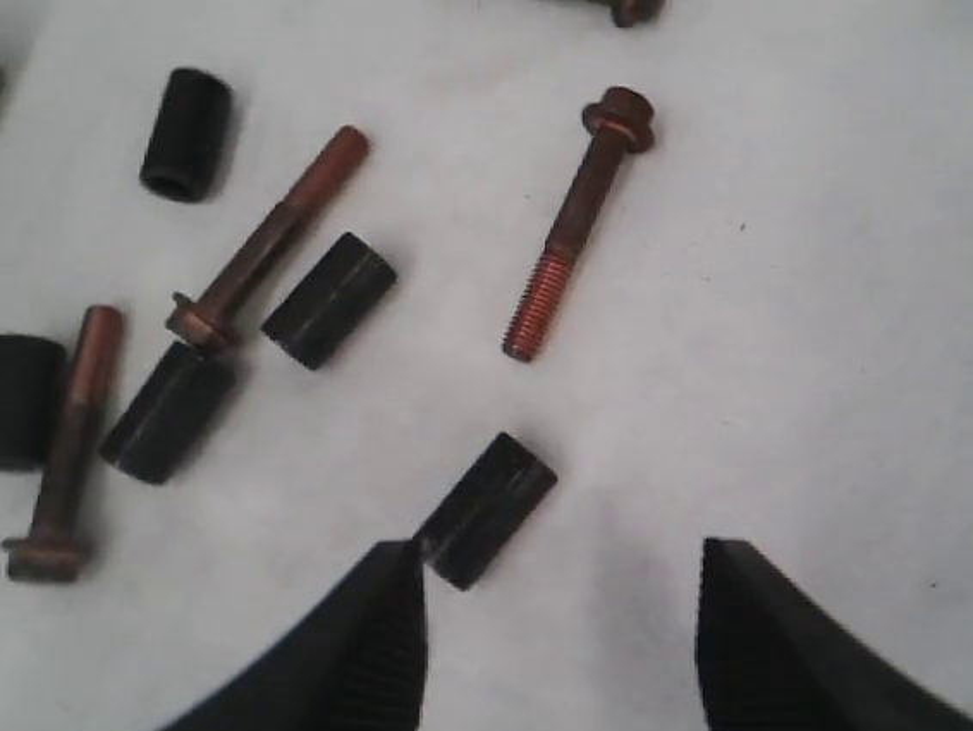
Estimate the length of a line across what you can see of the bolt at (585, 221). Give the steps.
Actual size ~ 7.1 cm
Opposite edges: (542, 345), (631, 90)
Size in the image = sqrt((631 - 542)**2 + (345 - 90)**2) = 270 px
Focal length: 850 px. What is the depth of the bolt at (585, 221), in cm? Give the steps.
Depth = focal length * actual size / size in the image = 850 * 7.1 / 270 = 22.4 cm
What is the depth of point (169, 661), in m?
0.207
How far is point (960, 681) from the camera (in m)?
0.179
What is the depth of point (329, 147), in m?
0.237
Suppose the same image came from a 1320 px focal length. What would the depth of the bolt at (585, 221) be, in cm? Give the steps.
Depth = focal length * actual size / size in the image = 1320 * 7.1 / 270 = 34.7 cm
